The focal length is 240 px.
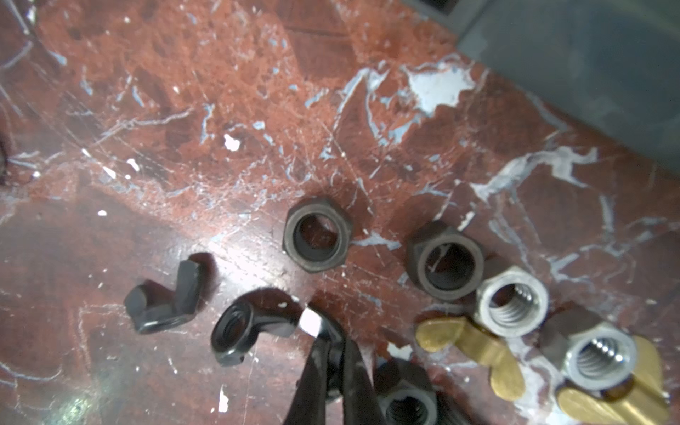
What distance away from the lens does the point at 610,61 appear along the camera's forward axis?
7.8 cm

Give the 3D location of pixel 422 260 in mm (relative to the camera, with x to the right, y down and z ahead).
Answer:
(31, 15, 81)

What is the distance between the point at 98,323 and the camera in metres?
0.112

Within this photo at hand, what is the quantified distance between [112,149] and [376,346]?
13.4cm

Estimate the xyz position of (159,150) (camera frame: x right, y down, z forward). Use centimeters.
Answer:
(-6.8, -2.4, 9.5)

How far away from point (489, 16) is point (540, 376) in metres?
0.132

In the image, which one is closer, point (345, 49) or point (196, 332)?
point (345, 49)

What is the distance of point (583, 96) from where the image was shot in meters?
0.079

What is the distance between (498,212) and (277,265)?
89 millimetres

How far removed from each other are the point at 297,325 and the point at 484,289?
2.92 inches

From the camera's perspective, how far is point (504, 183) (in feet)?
0.290

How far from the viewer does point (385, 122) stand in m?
0.088

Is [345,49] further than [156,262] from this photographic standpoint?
No

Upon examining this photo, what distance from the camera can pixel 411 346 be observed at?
10.3 cm

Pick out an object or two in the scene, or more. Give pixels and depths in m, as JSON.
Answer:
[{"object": "black wing nut", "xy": [239, 331], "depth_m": 0.094}, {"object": "brass wing nut", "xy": [475, 350], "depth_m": 0.088}]

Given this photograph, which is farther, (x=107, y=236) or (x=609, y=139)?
(x=107, y=236)

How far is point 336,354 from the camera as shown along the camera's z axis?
89 millimetres

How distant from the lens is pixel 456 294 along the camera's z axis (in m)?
0.083
